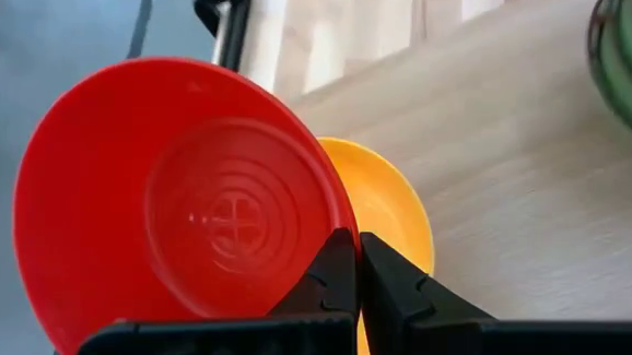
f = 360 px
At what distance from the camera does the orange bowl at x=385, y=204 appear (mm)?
184 millimetres

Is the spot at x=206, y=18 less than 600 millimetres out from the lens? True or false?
True

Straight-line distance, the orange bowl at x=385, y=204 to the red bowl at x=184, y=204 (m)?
0.098 metres

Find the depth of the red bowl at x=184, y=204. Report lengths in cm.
14.2 centimetres

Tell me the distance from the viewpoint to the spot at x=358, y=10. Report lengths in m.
0.443 metres

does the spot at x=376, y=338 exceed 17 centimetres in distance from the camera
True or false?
False

